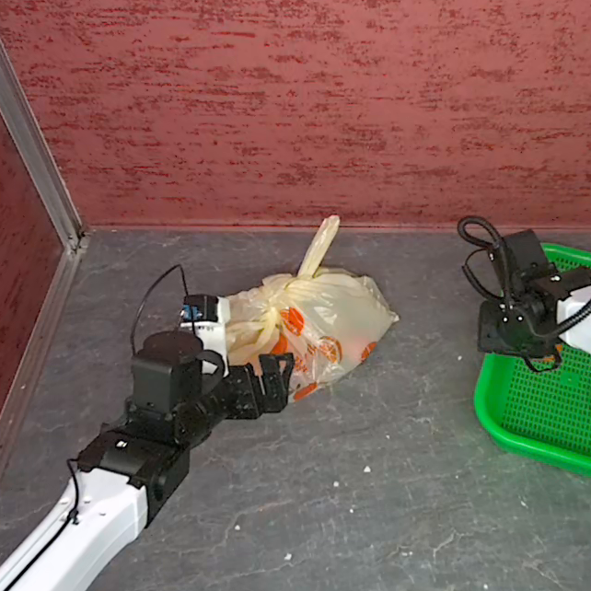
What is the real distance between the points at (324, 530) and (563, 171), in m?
0.72
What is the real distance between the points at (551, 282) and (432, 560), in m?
0.40
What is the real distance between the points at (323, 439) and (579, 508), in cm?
36.8
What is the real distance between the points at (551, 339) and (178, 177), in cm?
69.9
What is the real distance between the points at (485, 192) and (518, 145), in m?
0.11
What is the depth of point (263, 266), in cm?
118.9
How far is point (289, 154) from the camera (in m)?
1.13
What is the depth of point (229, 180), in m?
1.18
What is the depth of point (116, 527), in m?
0.55
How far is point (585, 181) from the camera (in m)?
1.19
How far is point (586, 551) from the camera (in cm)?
87.3
